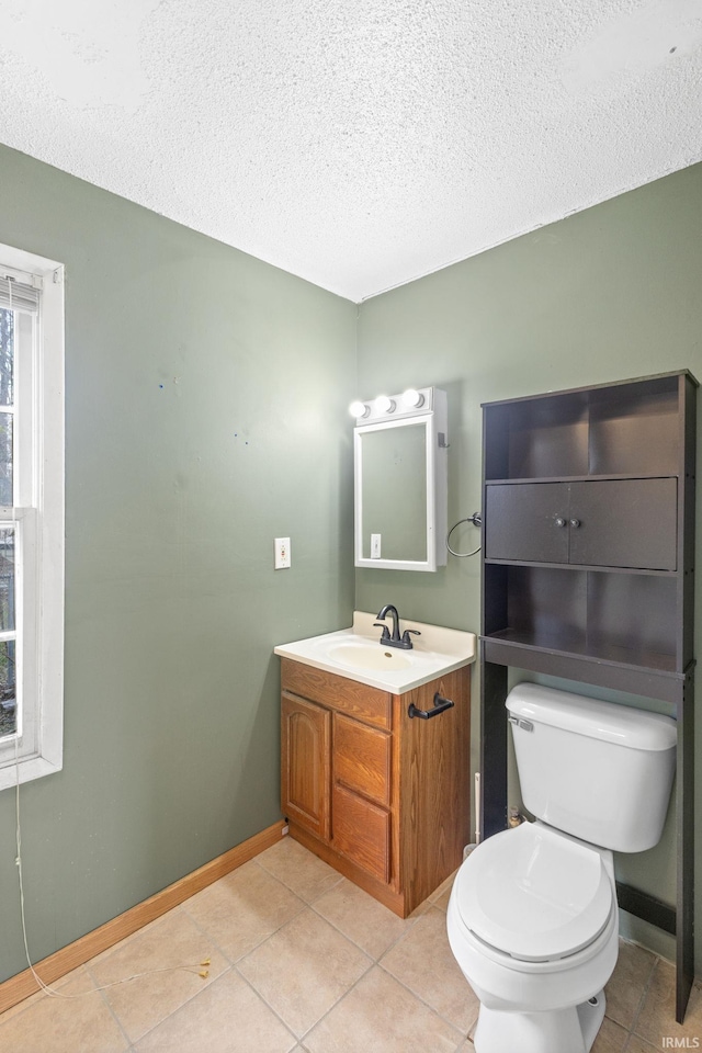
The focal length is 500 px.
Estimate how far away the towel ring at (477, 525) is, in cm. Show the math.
Opposite edges: (473, 513), (472, 557)
Actual span ≈ 17.3 cm
Span in the image = √((473 − 472)² + (557 − 513)²) = 44 px
Depth = focal length × actual span ÷ span in the image = 500 × 17.3 ÷ 44 = 196.6 cm
